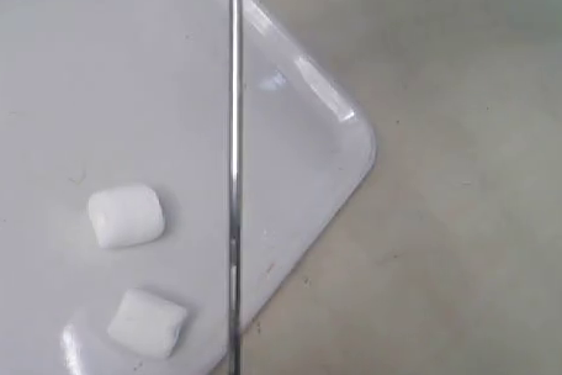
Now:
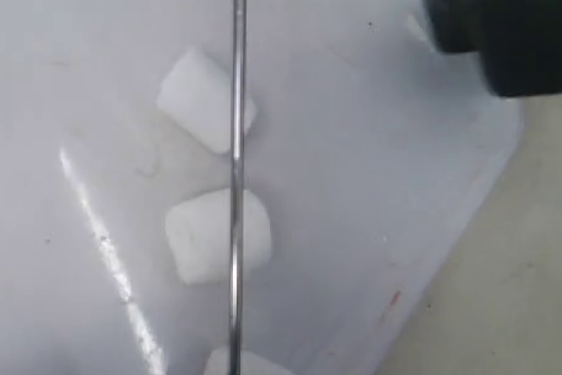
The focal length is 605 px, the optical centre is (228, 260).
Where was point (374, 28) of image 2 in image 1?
[247, 90]
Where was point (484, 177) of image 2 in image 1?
[344, 187]
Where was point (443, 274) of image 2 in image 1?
[316, 257]
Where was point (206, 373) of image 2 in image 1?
[118, 308]
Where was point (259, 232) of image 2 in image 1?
[152, 211]
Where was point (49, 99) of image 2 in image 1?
[5, 132]
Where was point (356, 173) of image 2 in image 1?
[237, 183]
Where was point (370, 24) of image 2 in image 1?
[244, 87]
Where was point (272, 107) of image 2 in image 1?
[168, 139]
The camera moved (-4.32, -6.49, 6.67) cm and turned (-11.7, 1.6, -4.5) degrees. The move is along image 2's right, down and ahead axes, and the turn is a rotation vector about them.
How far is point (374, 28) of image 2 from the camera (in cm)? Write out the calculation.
Match in image 1: (247, 90)
Lens distortion: small
Without the rotation = (247, 90) rotated by (11.7, -1.6, 4.5) degrees = (250, -52)
Shift in x = 250 − 374 = -124 px
Pixels from centre = 250 − 228 = 22 px
Depth = (focal length × move right − pixels from centre × move ahead) ÷ shift = (605 × (-4.32) − 22 × 6.67) ÷ (-124) = (-2613.6 − 146.74) ÷ (-124) = -2760.34 ÷ (-124) = 22.3 cm
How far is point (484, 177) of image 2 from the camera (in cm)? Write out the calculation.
Match in image 1: (344, 187)
Lens distortion: small
Without the rotation = (344, 187) rotated by (11.7, -1.6, 4.5) degrees = (342, 67)
Shift in x = 342 − 484 = -142 px
Pixels from centre = 342 − 228 = 114 px
Depth = (focal length × move right − pixels from centre × move ahead) ÷ shift = (605 × (-4.32) − 114 × 6.67) ÷ (-142) = (-2613.6 − 760.38) ÷ (-142) = -3373.98 ÷ (-142) = 23.8 cm
